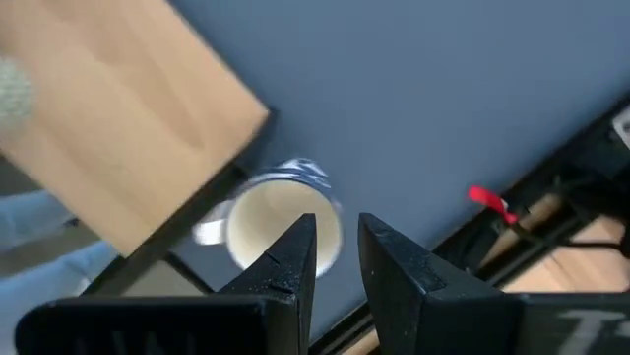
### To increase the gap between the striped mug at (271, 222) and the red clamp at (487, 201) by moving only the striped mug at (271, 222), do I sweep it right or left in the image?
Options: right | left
left

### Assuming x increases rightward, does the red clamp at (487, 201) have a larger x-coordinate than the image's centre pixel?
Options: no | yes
yes

